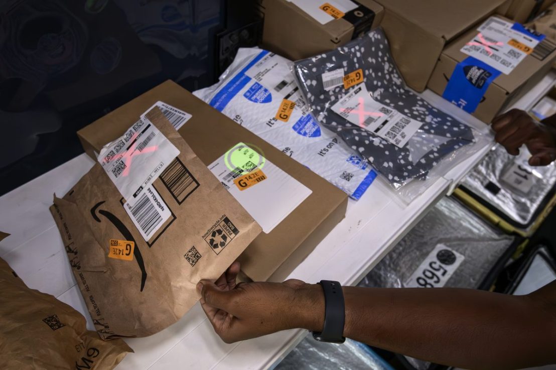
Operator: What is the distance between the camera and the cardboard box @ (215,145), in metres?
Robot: 0.863 metres.
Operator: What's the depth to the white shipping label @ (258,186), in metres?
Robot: 0.821 metres.
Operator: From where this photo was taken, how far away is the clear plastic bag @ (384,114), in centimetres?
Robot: 96.2 centimetres.
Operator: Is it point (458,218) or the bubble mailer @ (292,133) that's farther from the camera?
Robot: Point (458,218).
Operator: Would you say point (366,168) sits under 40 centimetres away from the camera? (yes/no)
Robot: No.
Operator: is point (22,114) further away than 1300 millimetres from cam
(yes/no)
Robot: No.
